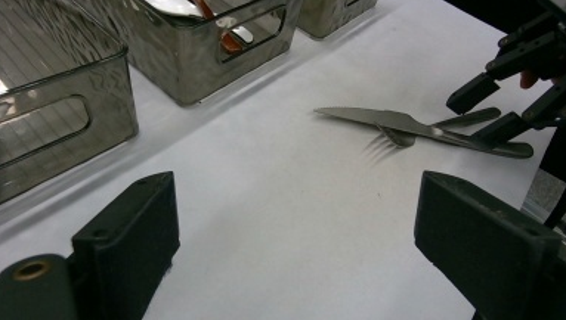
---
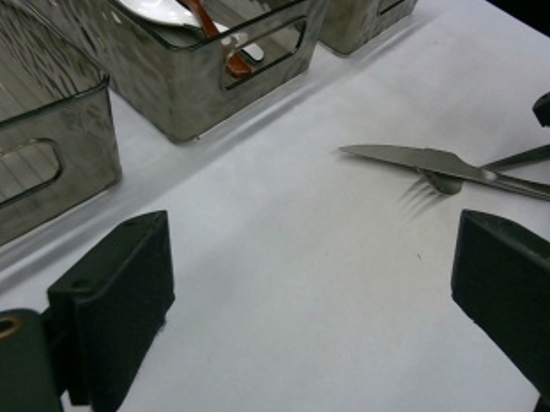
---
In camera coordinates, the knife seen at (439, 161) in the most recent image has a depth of 29.2 cm.
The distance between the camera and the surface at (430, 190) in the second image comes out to 28.6 cm.
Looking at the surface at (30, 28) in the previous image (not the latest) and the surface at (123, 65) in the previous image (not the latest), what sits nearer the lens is the surface at (123, 65) in the previous image (not the latest).
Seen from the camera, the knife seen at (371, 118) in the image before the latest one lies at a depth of 30.3 cm.
